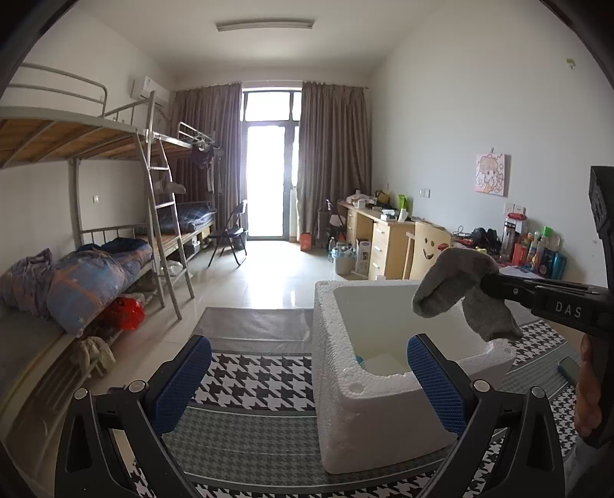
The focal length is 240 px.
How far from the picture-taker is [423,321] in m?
0.293

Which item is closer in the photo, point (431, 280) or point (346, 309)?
point (431, 280)

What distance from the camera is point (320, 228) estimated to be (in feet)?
10.993

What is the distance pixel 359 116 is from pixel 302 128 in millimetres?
982

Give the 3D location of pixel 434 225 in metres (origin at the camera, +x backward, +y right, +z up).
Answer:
(-1.931, 1.154, 0.380)

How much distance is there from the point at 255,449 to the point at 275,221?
150.06 inches

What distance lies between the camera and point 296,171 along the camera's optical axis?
361.0 cm

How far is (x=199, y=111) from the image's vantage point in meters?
2.949

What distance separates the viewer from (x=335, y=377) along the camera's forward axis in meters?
0.150

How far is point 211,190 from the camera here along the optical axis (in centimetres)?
305.3

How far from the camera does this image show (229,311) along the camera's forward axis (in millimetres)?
506

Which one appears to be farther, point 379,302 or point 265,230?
point 265,230

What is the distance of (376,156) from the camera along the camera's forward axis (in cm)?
330.4

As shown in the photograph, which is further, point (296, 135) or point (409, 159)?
point (296, 135)

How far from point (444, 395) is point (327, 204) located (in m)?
3.356

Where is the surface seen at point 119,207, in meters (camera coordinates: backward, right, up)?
(-2.141, -2.333, 0.726)

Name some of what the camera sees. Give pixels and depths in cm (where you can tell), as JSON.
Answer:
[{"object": "sock", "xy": [457, 287], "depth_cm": 16.7}, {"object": "foam box", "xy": [326, 345]}]

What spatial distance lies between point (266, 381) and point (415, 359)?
28.6cm
